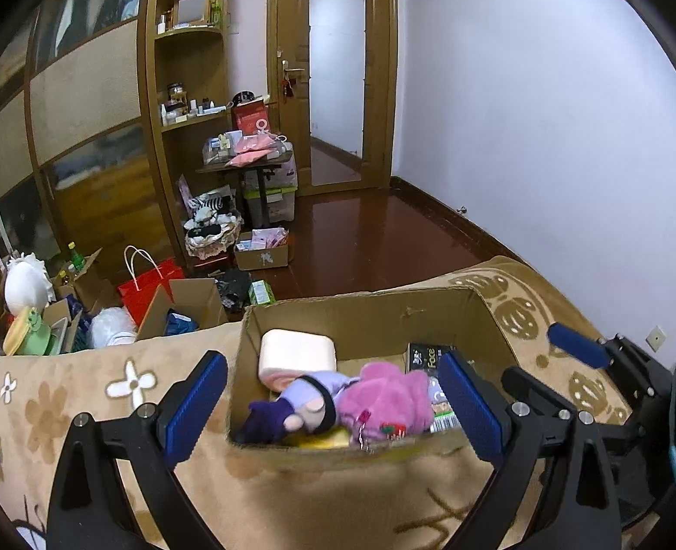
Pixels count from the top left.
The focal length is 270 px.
shallower of the spot at pixel x=278, y=233 and the spot at pixel x=381, y=115: The spot at pixel x=278, y=233.
shallower of the spot at pixel x=508, y=408 and the spot at pixel x=261, y=337: The spot at pixel x=508, y=408.
shallower of the spot at pixel x=173, y=402 and the spot at pixel x=389, y=105: The spot at pixel x=173, y=402.
depth to the spot at pixel x=259, y=246: 1.13 metres.
distance from the spot at pixel x=261, y=337 to the spot at pixel x=389, y=105: 1.96 metres.
